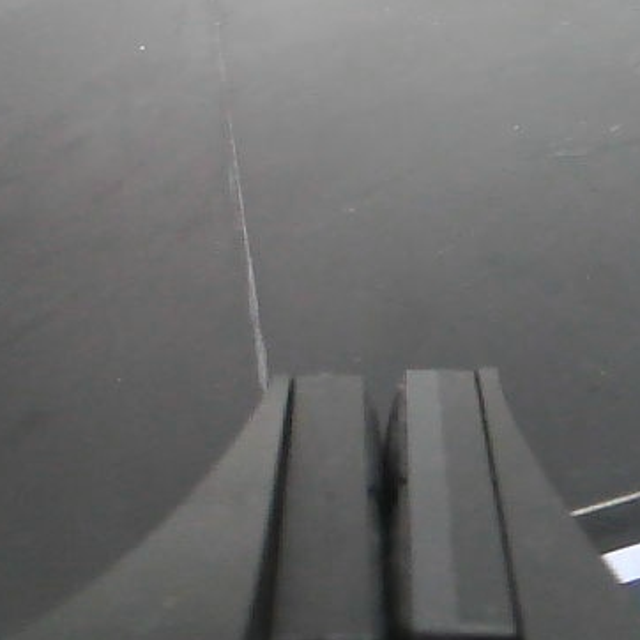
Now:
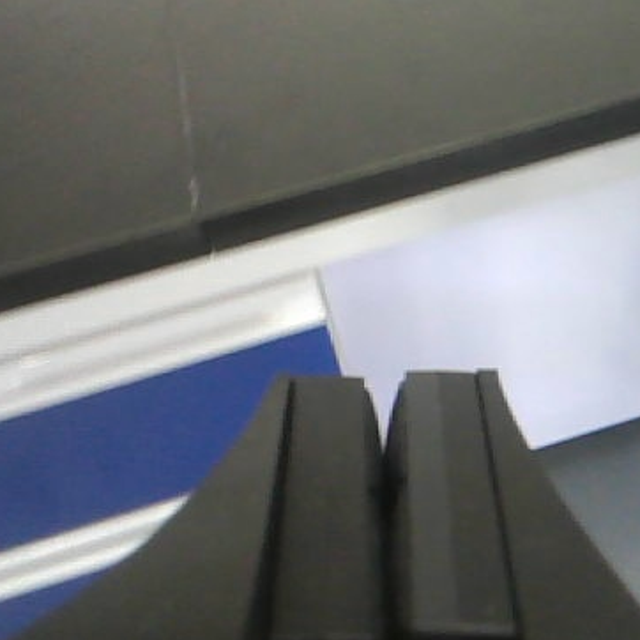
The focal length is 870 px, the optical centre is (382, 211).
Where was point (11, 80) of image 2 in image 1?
[13, 245]
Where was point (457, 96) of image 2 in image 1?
out of view
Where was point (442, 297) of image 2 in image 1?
hidden
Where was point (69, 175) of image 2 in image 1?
[88, 455]
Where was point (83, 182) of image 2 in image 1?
[109, 476]
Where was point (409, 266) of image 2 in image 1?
hidden
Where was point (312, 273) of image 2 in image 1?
hidden
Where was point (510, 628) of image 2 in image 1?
on the gripper
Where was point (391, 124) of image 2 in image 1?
[587, 402]
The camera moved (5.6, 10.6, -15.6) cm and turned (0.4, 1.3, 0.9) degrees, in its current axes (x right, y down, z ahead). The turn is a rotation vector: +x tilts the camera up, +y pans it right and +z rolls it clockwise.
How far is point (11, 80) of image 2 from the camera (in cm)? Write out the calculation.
Same point in image 1: (13, 245)
Lens distortion: small
With the camera's turn undone = (13, 245) rotated by (-0.4, -1.3, -0.9) degrees = (-10, 257)
Parallax in y = 257 - 80 = 177 px
Pixels from centre = 257 - 211 = 46 px
Depth = (focal length × move down - pixels from centre × move ahead) / parallax = (870 × 10.6 - 46 × (-15.6)) / 177 = (9222 - (-717.6)) / 177 = 9939.6 / 177 = 56.2 cm
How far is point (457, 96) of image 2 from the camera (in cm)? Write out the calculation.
Same point in image 1: out of view, so can't triangulate
Estimated depth ≈ 44.7 cm
